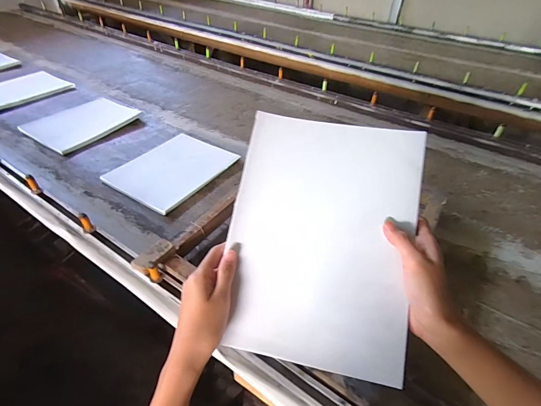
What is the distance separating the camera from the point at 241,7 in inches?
87.99

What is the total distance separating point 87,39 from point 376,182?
1776 mm

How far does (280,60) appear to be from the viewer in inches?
59.29

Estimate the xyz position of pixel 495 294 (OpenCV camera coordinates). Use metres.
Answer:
(0.407, 0.165, 0.553)

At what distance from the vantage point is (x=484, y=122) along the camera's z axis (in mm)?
1702

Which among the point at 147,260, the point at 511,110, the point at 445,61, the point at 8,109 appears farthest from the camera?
the point at 445,61

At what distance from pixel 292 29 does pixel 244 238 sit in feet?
5.92

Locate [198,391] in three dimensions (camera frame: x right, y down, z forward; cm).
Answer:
(-27.6, 72.6, 117.7)

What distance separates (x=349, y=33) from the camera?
187.1 centimetres

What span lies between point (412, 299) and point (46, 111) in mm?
1190

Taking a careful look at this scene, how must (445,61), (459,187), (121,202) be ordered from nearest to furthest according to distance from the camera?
(121,202), (459,187), (445,61)

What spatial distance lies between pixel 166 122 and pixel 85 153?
25.5 cm

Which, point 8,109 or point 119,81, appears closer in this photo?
point 8,109

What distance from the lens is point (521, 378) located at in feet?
0.82

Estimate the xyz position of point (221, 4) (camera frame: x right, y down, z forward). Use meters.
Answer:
(-0.367, -1.498, 2.314)

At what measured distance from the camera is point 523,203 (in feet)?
2.40

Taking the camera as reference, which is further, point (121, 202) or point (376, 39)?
point (376, 39)

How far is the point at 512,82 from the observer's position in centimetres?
134.0

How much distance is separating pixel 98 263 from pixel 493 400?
0.62 m

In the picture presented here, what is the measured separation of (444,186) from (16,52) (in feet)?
6.09

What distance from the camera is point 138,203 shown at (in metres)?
0.70

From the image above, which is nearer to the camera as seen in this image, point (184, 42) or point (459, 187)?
point (459, 187)

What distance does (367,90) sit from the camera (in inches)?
54.67
